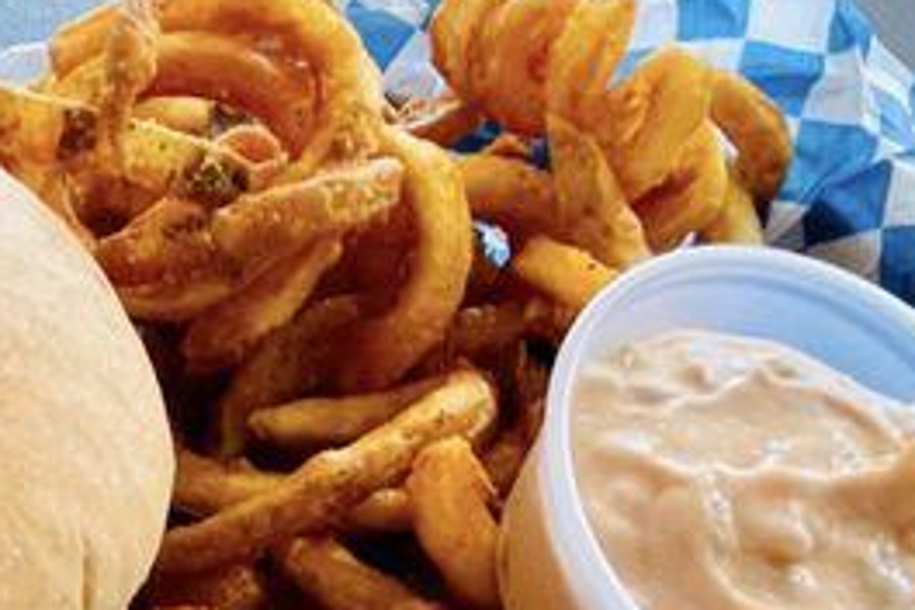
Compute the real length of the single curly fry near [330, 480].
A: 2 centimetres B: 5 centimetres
B: 5 centimetres
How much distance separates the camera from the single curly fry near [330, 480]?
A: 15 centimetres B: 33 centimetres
B: 33 centimetres
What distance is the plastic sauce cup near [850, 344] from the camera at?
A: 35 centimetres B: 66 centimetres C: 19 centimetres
A: 35 centimetres
